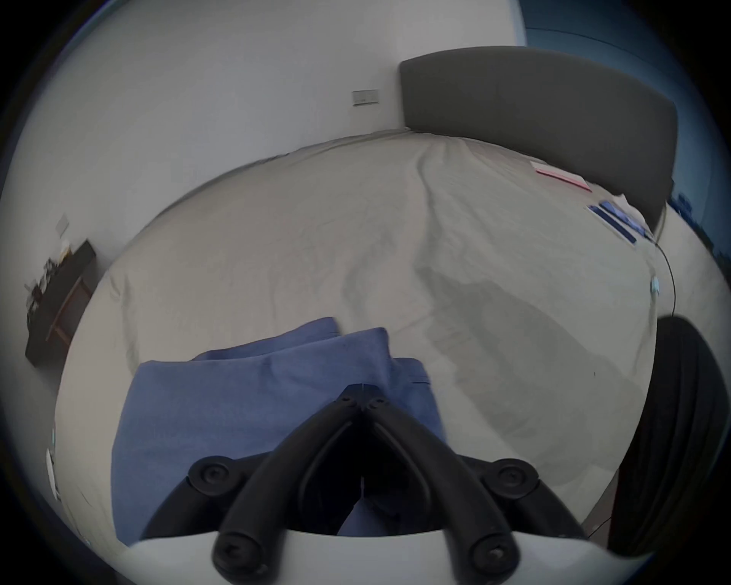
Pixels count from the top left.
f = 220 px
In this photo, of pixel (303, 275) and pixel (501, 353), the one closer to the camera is pixel (501, 353).
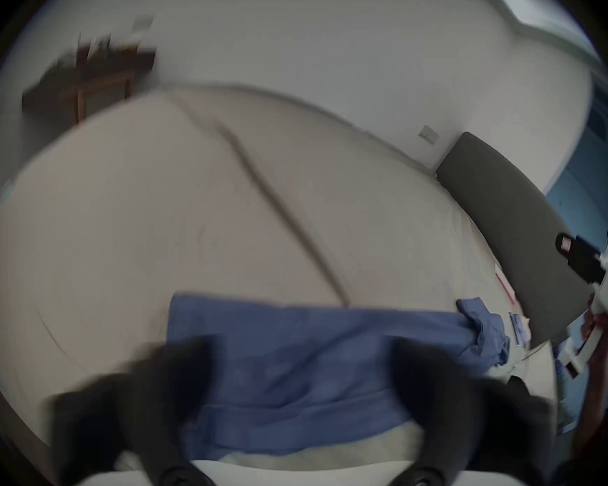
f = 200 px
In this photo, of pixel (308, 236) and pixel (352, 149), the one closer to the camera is pixel (308, 236).
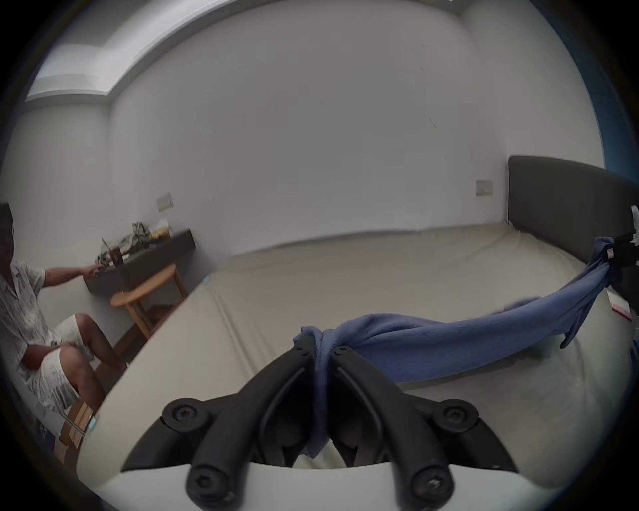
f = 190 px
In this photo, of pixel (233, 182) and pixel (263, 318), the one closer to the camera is pixel (263, 318).
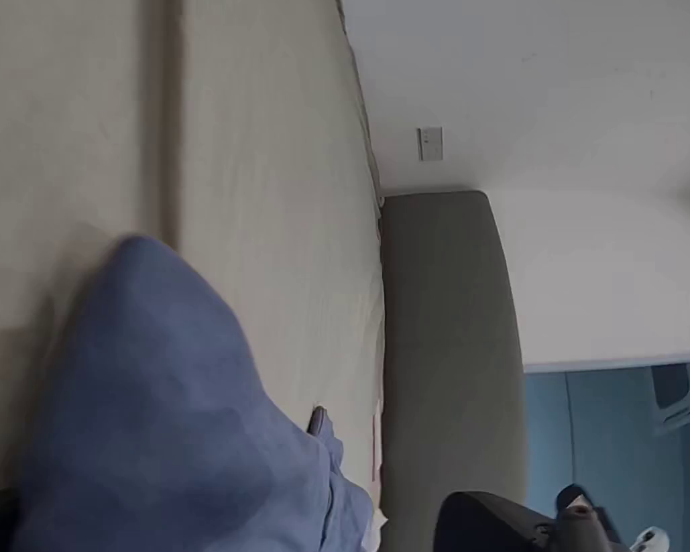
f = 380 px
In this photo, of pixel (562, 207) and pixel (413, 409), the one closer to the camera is pixel (413, 409).
